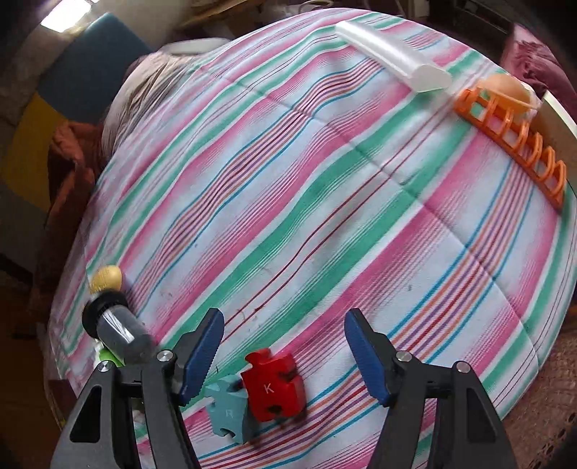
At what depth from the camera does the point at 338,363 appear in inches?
4.61

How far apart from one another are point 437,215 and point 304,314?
106mm

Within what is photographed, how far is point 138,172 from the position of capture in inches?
8.89

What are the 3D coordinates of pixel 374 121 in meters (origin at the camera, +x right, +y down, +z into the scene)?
(0.073, -0.104, 0.143)

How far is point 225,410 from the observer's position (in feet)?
0.38

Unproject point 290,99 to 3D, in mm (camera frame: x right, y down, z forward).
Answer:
(7, -145, 174)

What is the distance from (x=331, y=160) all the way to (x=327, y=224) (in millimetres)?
49

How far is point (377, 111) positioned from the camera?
145 millimetres

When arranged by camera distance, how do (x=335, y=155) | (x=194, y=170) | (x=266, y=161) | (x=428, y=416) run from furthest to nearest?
(x=194, y=170) → (x=266, y=161) → (x=335, y=155) → (x=428, y=416)

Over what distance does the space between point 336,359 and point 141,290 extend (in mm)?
187

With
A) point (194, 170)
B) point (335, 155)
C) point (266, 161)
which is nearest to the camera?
point (335, 155)

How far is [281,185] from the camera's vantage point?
157 mm

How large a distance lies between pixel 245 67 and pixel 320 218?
24.2 cm

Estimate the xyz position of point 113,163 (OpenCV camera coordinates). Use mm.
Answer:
(-285, -148, 267)

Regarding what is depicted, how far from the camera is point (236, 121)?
0.620ft

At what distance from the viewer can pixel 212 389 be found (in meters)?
0.12

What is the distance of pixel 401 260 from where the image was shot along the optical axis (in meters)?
0.12

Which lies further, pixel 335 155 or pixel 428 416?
pixel 335 155

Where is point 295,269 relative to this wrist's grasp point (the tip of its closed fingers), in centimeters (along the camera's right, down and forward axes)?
(0.6, -2.5, 1.0)

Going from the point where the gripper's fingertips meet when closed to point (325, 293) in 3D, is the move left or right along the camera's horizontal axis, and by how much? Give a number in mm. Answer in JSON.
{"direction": "right", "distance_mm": 24}

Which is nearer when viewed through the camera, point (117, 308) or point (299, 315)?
point (299, 315)

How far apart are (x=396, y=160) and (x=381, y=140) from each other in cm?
2.1

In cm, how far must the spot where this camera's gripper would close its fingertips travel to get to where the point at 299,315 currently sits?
1.0

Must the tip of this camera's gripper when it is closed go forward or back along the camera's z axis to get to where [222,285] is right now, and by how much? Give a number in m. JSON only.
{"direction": "forward", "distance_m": 0.026}

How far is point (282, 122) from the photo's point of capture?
170 mm

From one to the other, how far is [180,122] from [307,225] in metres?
0.22

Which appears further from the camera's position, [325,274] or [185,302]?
[185,302]
